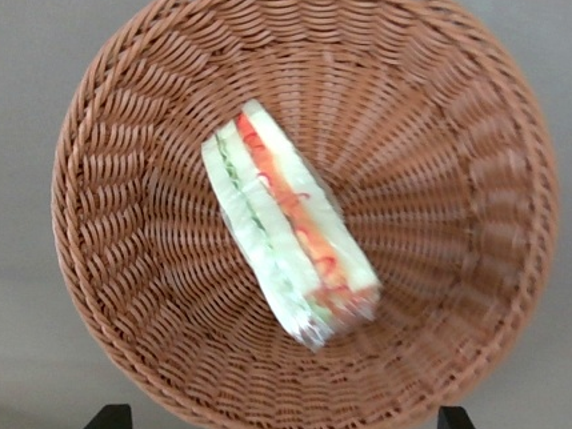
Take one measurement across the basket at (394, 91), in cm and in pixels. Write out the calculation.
Physical size ~ 28.8 cm
Opposite edges: (52, 201), (556, 201)
Size in pixels = 556 - 52 = 504 px
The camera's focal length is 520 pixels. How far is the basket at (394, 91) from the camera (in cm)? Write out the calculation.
Depth = focal length * physical size / size in pixels = 520 * 28.8 / 504 = 29.7 cm
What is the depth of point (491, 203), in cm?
32.4
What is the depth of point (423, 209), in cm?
33.9
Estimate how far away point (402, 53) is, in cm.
30.3
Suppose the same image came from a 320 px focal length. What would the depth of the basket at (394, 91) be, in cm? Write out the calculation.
Depth = focal length * physical size / size in pixels = 320 * 28.8 / 504 = 18.3 cm
